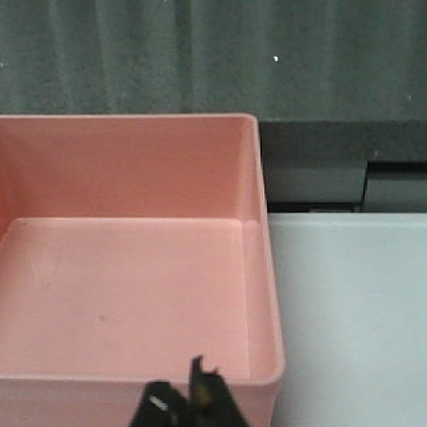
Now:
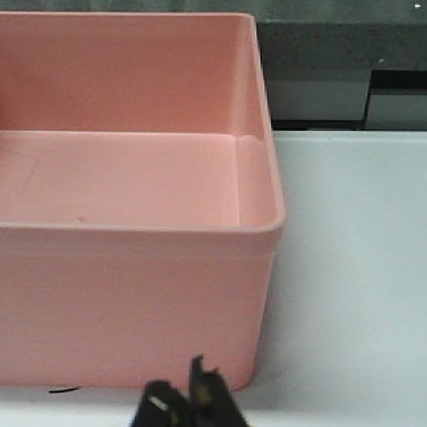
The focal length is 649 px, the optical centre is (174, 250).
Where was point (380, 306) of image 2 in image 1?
[374, 407]
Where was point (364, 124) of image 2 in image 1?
[362, 206]
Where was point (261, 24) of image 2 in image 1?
[263, 123]
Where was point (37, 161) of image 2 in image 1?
[59, 252]
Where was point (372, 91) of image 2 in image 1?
[368, 177]
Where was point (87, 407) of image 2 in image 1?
out of view
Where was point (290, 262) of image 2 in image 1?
[292, 360]
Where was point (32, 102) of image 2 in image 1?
[54, 193]
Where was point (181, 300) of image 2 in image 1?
out of view
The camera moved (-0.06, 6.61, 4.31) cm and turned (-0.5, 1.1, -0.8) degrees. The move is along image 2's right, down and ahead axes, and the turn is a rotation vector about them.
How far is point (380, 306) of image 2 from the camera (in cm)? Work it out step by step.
In image 1: (374, 407)
Lens distortion: small
Without the rotation = (374, 407) rotated by (0.5, -1.1, 0.8) degrees = (358, 403)
Disparity in y = 403 − 306 = 97 px
Pixels from centre = 403 − 250 = 153 px
Depth = (focal length × move down − pixels from centre × move ahead) / disparity = (649 × 6.61 − 153 × 4.31) / 97 = (4289.89 − 659.43) / 97 = 3630.46 / 97 = 37.4 cm
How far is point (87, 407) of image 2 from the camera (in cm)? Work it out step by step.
In image 1: out of view, so can't triangulate
Depth by eye ≈ 31.6 cm
